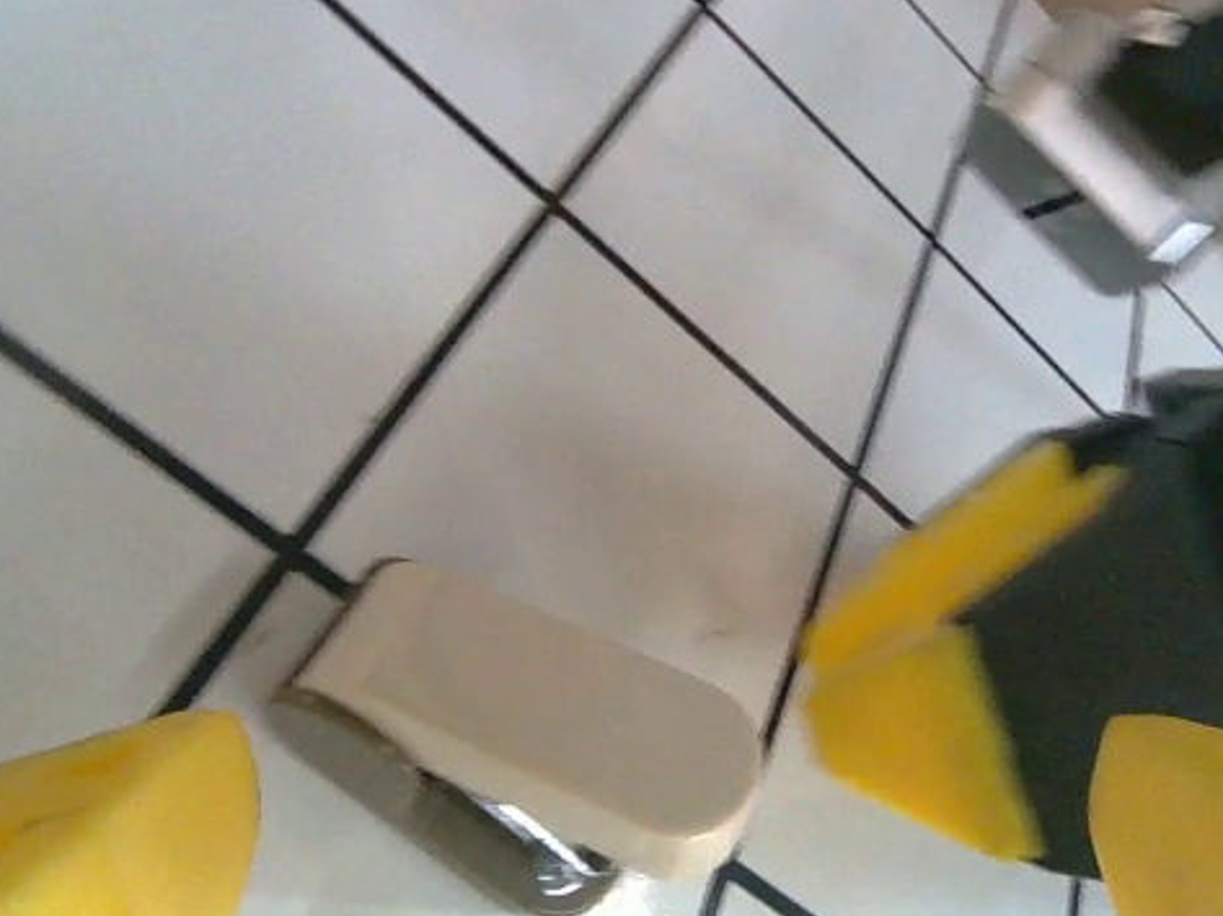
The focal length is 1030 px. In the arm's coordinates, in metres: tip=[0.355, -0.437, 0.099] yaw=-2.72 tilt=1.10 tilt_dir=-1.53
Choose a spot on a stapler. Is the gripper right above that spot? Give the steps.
Stapler: at (539, 730)
Where the gripper would land: (337, 844)
Offset right in the image ≈ 0.010 m
Offset up in the image ≈ 0.011 m
Image right, in the arm's axes = (cos(yaw), sin(yaw)) = (cos(-2.72), sin(-2.72)) = (-0.912, -0.409)
Image up, in the arm's axes = (-sin(yaw), cos(yaw)) = (0.409, -0.912)
Move = offset right × image right + offset up × image up = 0.010 × (-0.912, -0.409) + 0.011 × (0.409, -0.912) = (-0.005, -0.014) m
New position = tip + move = (0.355, -0.437) + (-0.005, -0.014) = (0.350, -0.451) m
Length of the move = √((-0.005)² + (-0.014)²) = 0.015 m
Lined up (within 0.02 m)? 0.015 < 0.02, so yes
